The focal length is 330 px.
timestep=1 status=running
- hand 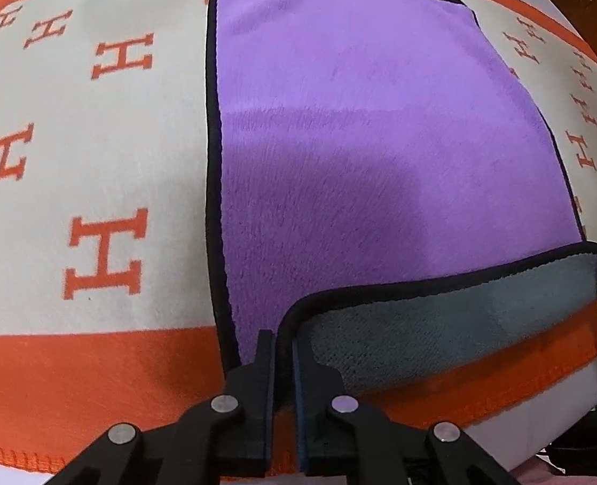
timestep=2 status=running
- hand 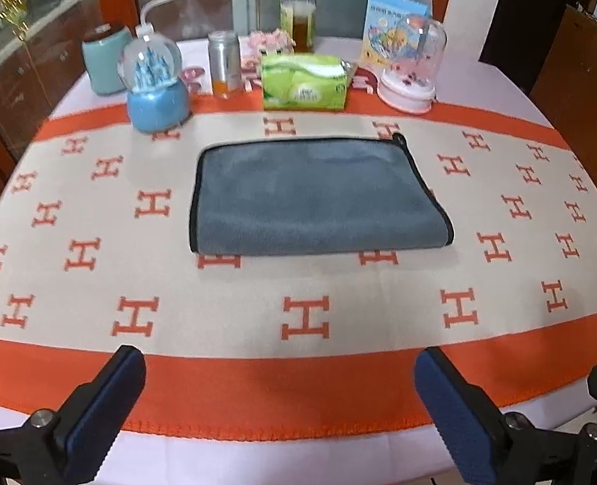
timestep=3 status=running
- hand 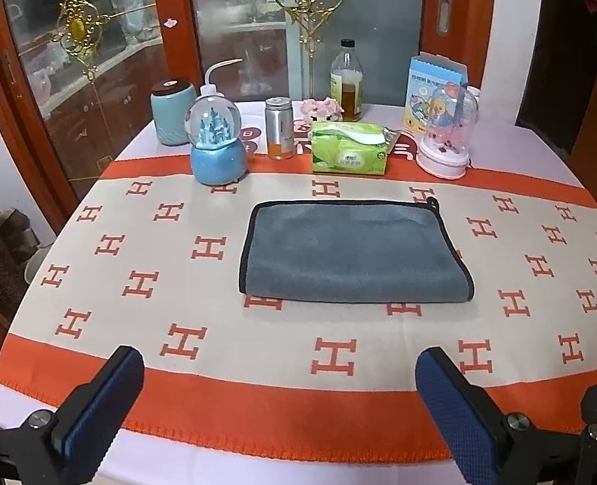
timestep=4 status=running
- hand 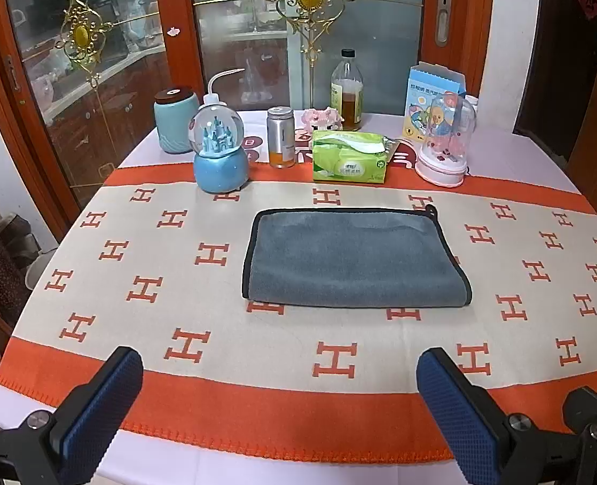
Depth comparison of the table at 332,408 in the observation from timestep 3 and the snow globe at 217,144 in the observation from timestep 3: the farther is the snow globe.
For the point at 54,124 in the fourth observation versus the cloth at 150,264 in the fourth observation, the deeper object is the point at 54,124 in the fourth observation.
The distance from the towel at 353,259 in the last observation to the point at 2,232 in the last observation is 62.7 inches.
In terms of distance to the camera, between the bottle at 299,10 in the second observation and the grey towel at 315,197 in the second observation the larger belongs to the bottle.
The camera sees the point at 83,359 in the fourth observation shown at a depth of 13.3 inches.
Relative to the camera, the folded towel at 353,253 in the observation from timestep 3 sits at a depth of 17.2 inches.
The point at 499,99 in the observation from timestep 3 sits 30.8 inches from the camera.
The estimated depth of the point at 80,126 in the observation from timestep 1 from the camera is 6.5 inches.
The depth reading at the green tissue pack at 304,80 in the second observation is 18.3 inches.
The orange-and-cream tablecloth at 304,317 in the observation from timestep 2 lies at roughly 12.5 inches from the camera.
